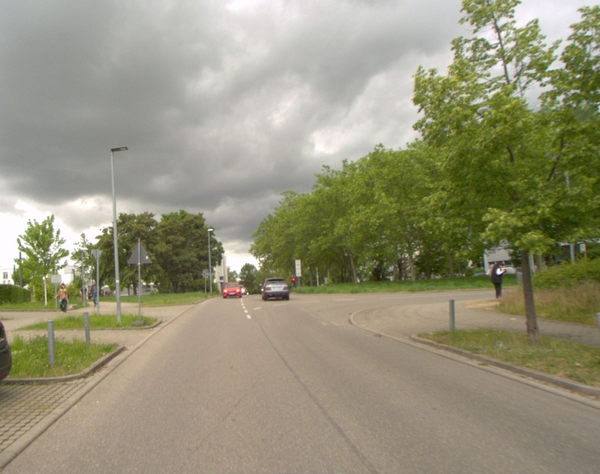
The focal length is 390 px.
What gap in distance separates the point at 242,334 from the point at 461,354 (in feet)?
20.1

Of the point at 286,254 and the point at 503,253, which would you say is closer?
the point at 503,253

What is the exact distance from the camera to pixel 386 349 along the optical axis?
9702 mm

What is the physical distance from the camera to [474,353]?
8331 millimetres

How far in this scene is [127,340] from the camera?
977 centimetres

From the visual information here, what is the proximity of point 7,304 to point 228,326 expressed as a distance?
1925cm

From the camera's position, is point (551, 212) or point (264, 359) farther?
point (264, 359)

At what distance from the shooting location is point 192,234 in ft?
157

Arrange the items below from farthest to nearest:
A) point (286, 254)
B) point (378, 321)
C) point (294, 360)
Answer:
point (286, 254) > point (378, 321) > point (294, 360)

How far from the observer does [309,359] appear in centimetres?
830

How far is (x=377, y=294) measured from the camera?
3268 centimetres

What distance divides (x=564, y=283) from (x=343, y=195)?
38048 mm

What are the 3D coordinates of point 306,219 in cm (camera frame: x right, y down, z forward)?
(24, -177, 4442)

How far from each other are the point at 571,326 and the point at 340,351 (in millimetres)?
5522

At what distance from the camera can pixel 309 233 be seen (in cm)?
5019

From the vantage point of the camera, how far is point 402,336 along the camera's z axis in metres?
11.4

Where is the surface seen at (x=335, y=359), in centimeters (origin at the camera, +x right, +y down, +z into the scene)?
(69, 261, 841)

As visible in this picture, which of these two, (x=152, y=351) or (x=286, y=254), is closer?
(x=152, y=351)

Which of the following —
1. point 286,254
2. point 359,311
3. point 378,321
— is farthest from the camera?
point 286,254

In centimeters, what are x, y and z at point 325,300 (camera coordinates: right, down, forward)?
(159, 480, 3003)

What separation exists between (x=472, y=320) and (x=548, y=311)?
1.76 meters

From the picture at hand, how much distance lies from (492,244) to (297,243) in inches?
1899

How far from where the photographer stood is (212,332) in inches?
492
